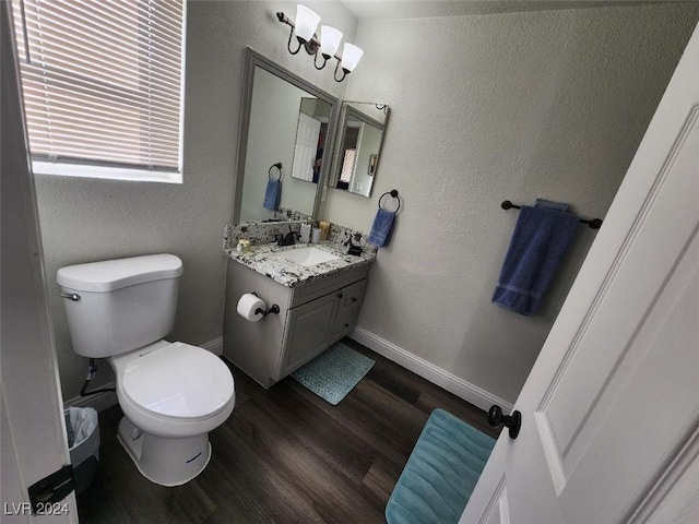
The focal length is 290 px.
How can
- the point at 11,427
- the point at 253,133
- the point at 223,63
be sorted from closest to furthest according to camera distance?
the point at 11,427 < the point at 223,63 < the point at 253,133

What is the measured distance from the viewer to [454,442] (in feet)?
5.61

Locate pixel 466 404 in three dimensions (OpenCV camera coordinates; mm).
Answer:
(825, 1001, 2043)

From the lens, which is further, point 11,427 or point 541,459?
point 541,459

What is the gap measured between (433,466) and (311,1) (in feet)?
8.81

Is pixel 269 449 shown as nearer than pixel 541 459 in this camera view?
No

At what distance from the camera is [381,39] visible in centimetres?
198

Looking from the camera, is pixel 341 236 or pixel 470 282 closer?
pixel 470 282

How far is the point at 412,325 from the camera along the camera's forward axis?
2.22 m

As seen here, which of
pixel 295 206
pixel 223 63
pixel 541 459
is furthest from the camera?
pixel 295 206

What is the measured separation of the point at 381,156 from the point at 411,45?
697mm

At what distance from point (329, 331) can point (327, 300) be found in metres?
0.30

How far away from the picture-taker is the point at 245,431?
1534 mm

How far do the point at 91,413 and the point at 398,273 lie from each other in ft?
6.02

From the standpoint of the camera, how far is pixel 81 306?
3.78 ft

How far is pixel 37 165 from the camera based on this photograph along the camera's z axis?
1.05 meters

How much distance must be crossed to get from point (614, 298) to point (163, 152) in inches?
67.5

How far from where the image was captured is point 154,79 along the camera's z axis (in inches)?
49.8

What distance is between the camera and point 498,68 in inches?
65.6

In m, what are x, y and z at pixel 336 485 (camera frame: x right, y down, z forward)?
(-0.06, 1.05, 1.37)

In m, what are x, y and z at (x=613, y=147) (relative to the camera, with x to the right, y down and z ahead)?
(1.32, -0.57, 1.46)

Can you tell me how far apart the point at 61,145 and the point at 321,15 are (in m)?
1.55

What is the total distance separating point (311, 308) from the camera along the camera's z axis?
5.86 ft
